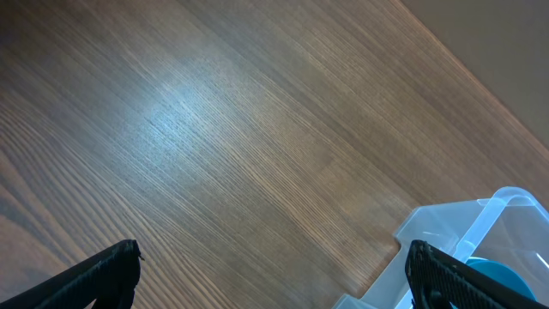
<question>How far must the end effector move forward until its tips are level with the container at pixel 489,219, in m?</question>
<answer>0.137 meters</answer>
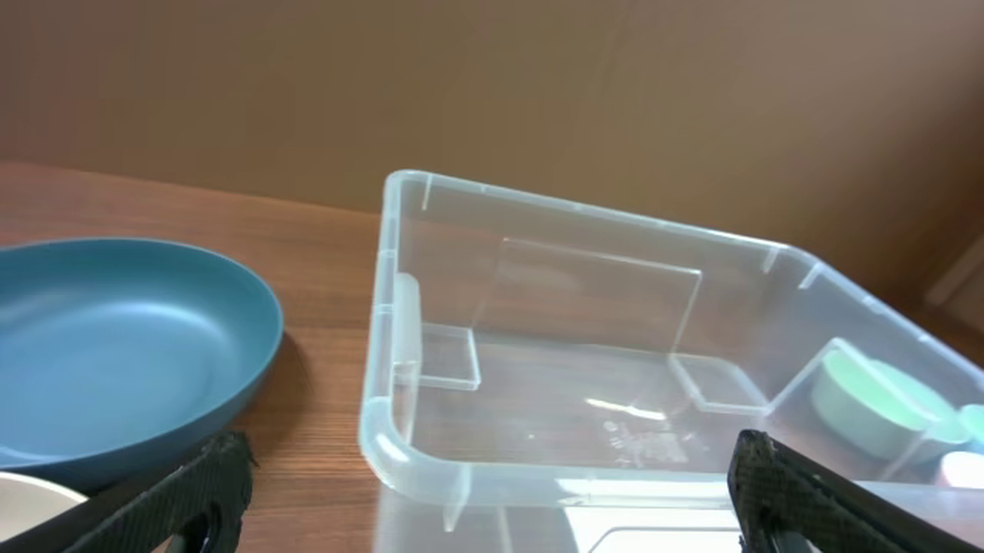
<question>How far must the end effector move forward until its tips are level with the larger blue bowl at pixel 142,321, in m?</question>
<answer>0.227 meters</answer>
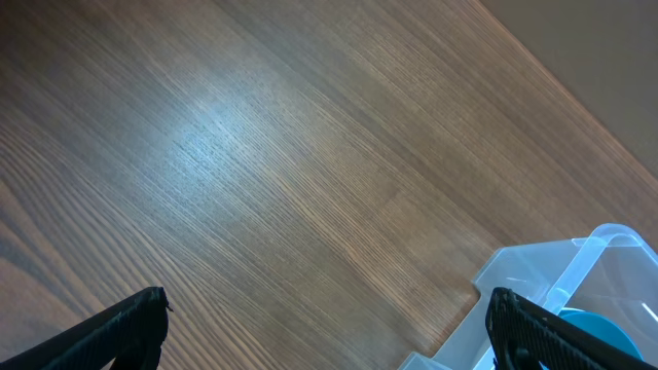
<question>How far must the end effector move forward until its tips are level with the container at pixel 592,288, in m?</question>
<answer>0.189 meters</answer>
